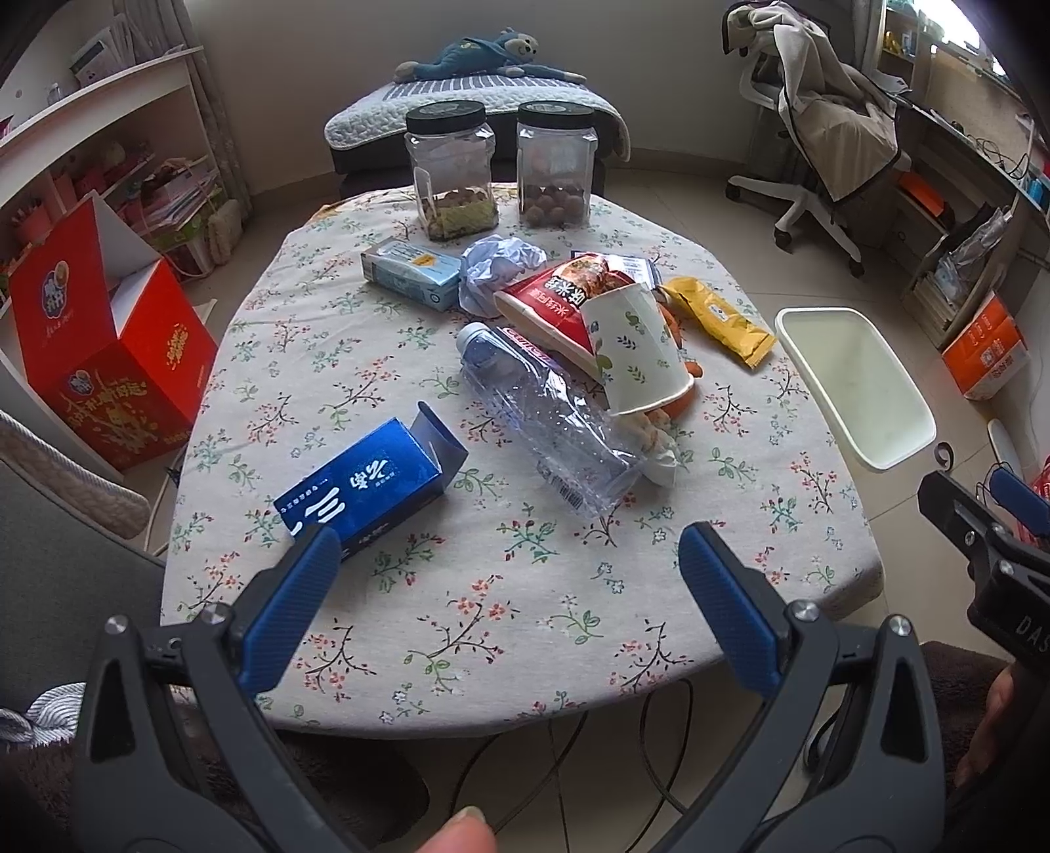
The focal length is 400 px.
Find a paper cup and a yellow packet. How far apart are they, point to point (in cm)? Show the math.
Paper cup: at (636, 350), depth ≈ 24.7 cm
Yellow packet: at (690, 297), depth ≈ 37.3 cm
Difference across the image ≈ 13.2 cm
Depth difference = 37.3 - 24.7 = 12.6 cm
Total distance = sqrt(difference across the image^2 + depth difference^2) = sqrt(13.2^2 + 12.6^2) = 18.2 cm
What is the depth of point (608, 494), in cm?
23.6
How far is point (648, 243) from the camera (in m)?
0.46
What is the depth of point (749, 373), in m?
0.34
